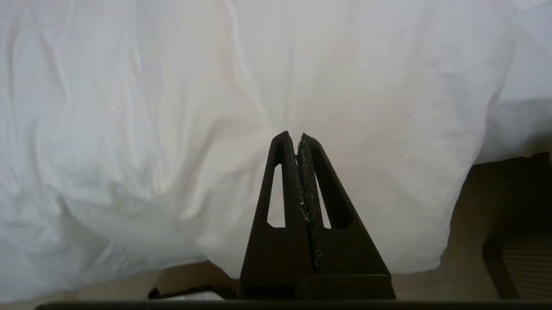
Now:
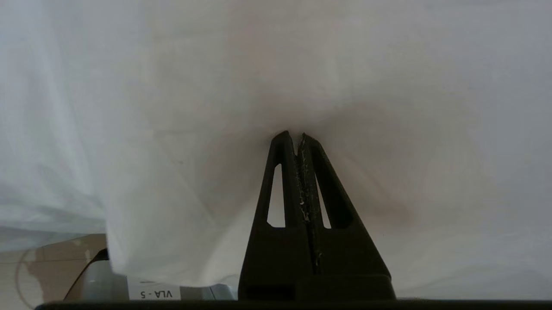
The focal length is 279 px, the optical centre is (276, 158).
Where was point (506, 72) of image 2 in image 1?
[320, 68]
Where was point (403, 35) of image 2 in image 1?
[276, 60]
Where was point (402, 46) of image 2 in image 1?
[277, 64]
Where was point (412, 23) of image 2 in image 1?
[278, 55]
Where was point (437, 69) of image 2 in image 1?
[293, 71]
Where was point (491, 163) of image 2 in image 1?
[335, 111]
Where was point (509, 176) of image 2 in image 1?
[346, 117]
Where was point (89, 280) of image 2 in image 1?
out of view
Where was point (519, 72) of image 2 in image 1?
[325, 67]
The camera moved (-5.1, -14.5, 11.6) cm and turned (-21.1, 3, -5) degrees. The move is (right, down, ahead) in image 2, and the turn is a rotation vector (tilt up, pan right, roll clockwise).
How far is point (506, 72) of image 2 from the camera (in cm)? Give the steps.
Match in image 1: (320, 68)
Lens distortion: small
With the camera's turn undone = (320, 68) rotated by (21.1, -3, 5) degrees = (327, -61)
Shift in x = 327 − 506 = -179 px
Pixels from centre = 327 − 276 = 51 px
Depth = (focal length × move right − pixels from centre × move ahead) ÷ shift = (279 × (-5.1) − 51 × 11.6) ÷ (-179) = (-1422.9 − 591.6) ÷ (-179) = -2014.5 ÷ (-179) = 11.3 cm
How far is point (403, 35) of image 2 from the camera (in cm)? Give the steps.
Match in image 1: (276, 60)
Lens distortion: small
With the camera's turn undone = (276, 60) rotated by (21.1, -3, 5) degrees = (275, -80)
Shift in x = 275 − 403 = -128 px
Pixels from centre = 275 − 276 = -1 px
Depth = (focal length × move right − pixels from centre × move ahead) ÷ shift = (279 × (-5.1) − (-1) × 11.6) ÷ (-128) = (-1422.9 − (-11.6)) ÷ (-128) = -1411.3 ÷ (-128) = 11.0 cm
